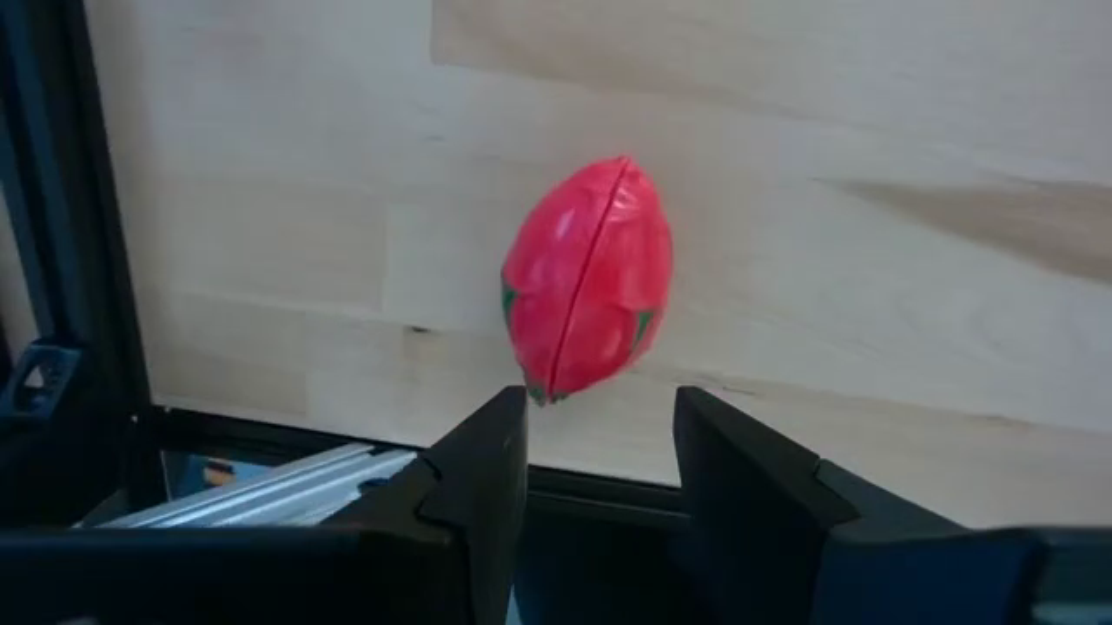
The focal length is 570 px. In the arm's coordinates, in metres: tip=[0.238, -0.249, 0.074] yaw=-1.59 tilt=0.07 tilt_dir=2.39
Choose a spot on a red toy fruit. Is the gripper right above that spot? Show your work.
Red toy fruit: at (588, 259)
Spot straight below the gripper: (606, 326)
Error right in the picture ≈ -0.005 m
Error up in the picture ≈ 0.018 m
Picture right, in the arm's axes = (cos(yaw), sin(yaw)) = (cos(-1.59), sin(-1.59)) = (-0.019, -1.000)
Picture up, in the arm's axes = (-sin(yaw), cos(yaw)) = (1.000, -0.019)
Move = error right × picture right + error up × picture up = -0.005 × (-0.019, -1.000) + 0.018 × (1.000, -0.019) = (0.018, 0.005) m
New position = tip + move = (0.238, -0.249) + (0.018, 0.005) = (0.256, -0.244) m
Distance to move = √(0.018² + 0.005²) = 0.019 m
Lined up (within 0.02 m)? 0.019 < 0.02, so yes
